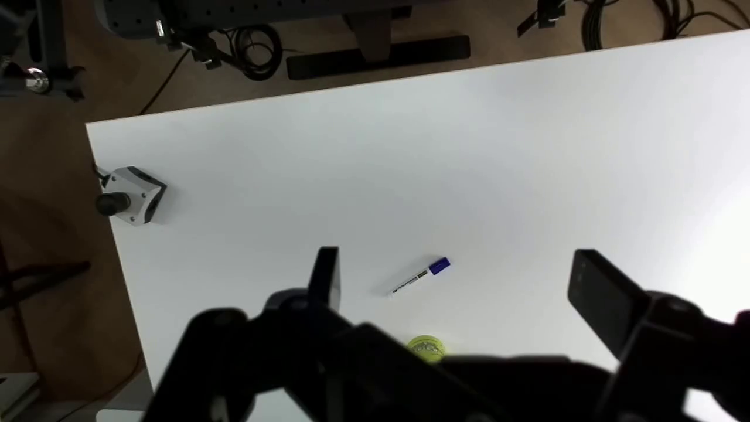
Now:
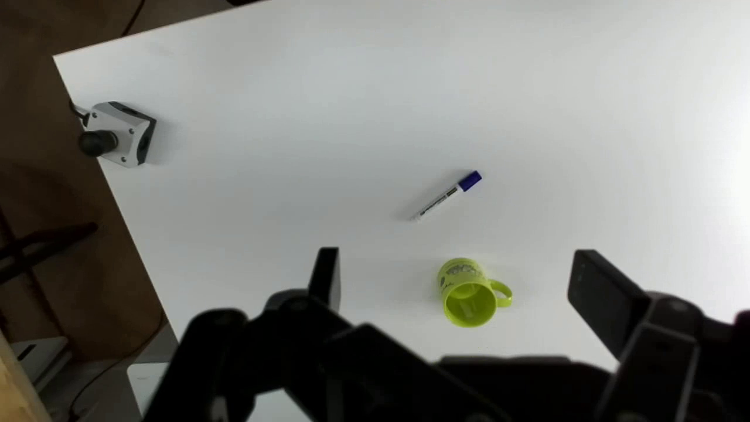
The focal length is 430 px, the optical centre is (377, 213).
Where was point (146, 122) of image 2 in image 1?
[158, 187]
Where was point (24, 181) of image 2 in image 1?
[28, 216]
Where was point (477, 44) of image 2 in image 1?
[452, 150]
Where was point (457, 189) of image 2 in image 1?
[427, 272]
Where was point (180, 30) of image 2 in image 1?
[199, 114]
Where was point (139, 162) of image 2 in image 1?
[146, 221]
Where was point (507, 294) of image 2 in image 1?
hidden
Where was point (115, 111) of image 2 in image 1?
[132, 176]
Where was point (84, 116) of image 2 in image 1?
[104, 177]
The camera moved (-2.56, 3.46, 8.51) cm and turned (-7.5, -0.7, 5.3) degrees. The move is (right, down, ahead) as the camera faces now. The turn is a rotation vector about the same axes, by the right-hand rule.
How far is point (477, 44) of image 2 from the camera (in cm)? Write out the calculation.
Match in image 1: (452, 150)
Lens distortion: small
Corrected for the turn = (452, 150) rotated by (7.5, 0.7, -5.3) degrees = (451, 84)
Parallax in y = 84 - 44 = 40 px
Pixels from centre = 84 - 213 = -129 px
Depth = (focal length * move down - pixels from centre * move ahead) / parallax = (430 * 3.46 - (-129) * 8.51) / 40 = (1487.8 - (-1097.79)) / 40 = 2585.59 / 40 = 64.6 cm
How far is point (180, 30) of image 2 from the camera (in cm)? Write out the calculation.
Match in image 1: (199, 114)
Lens distortion: small
Corrected for the turn = (199, 114) rotated by (7.5, 0.7, -5.3) degrees = (187, 71)
Parallax in y = 71 - 30 = 41 px
Pixels from centre = 71 - 213 = -142 px
Depth = (focal length * move down - pixels from centre * move ahead) / parallax = (430 * 3.46 - (-142) * 8.51) / 41 = (1487.8 - (-1208.42)) / 41 = 2696.22 / 41 = 65.8 cm
